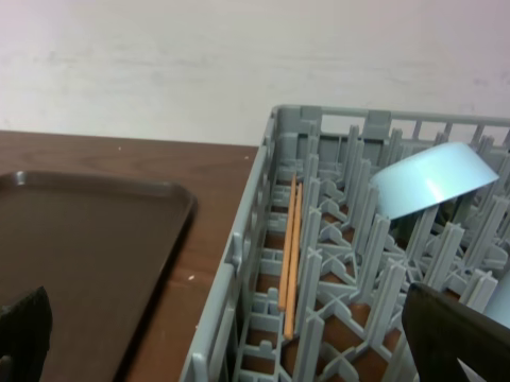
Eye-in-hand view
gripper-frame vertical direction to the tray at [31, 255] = Down.
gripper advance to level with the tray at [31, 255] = 9.0 in.
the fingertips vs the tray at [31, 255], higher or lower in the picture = Lower.
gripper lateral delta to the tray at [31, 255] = Left by 8.3 in.
